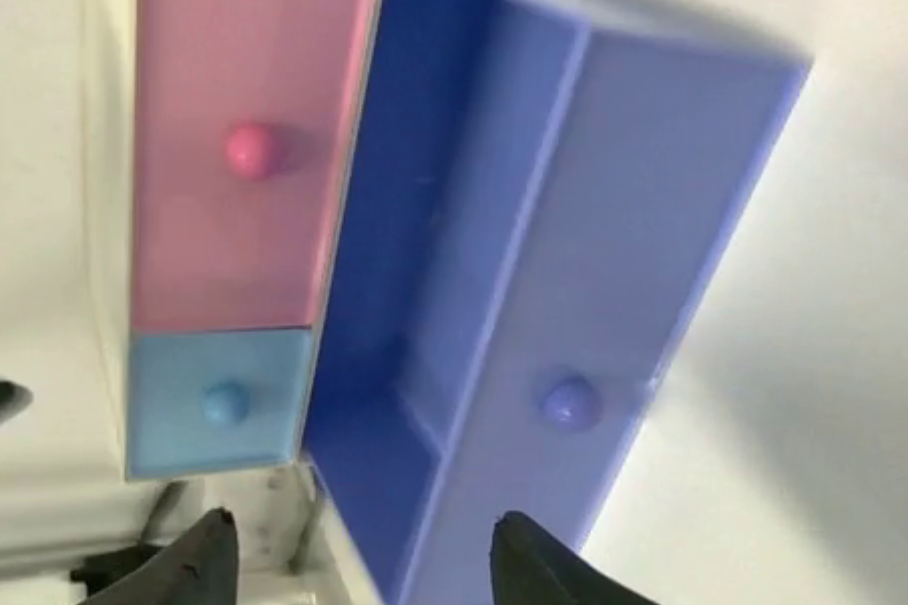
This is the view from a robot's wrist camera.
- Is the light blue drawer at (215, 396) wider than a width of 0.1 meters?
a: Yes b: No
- b
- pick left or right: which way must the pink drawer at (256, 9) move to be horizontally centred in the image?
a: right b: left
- a
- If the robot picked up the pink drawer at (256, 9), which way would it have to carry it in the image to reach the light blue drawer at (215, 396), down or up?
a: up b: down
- b
